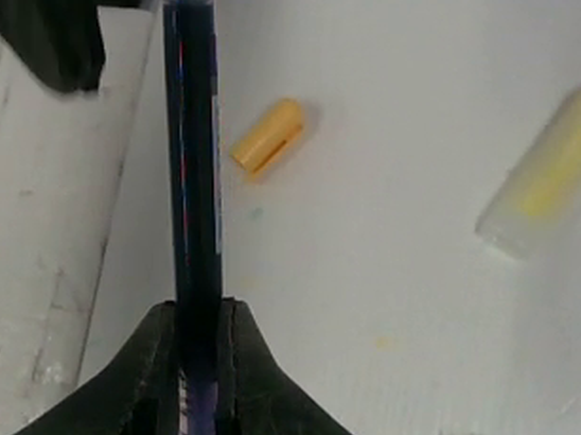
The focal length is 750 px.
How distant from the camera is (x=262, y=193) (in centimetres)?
36.7

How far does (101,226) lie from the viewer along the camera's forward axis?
37.6 cm

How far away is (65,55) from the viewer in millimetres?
95

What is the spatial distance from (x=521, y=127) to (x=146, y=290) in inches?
7.61

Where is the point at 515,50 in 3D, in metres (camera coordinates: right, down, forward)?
(0.105, -0.079, 0.362)

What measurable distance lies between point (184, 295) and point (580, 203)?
0.251 m

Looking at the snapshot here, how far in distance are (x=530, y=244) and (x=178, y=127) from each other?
0.797 feet

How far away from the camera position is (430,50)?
36.9cm

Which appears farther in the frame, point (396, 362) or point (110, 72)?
point (110, 72)

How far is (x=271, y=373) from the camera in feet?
0.342

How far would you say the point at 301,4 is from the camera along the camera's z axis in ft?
1.263

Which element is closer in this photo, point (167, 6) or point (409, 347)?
point (167, 6)

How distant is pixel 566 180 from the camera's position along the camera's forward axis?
0.338 m

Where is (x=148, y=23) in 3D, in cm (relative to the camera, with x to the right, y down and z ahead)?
(-7.6, -10.3, 39.5)

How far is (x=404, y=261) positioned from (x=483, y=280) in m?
0.036

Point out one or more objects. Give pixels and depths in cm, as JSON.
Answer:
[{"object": "purple pen", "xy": [188, 103], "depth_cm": 13.1}, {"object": "yellow marker", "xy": [557, 163], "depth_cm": 33.7}]

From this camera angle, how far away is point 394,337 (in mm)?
343

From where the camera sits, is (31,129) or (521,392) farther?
(31,129)
